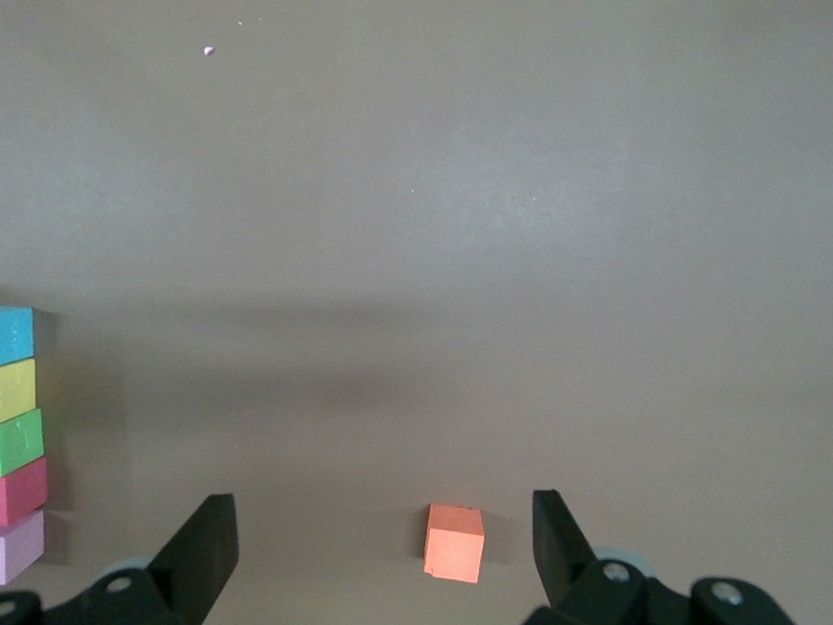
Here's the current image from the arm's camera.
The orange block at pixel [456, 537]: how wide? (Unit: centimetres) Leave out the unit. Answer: 6.1
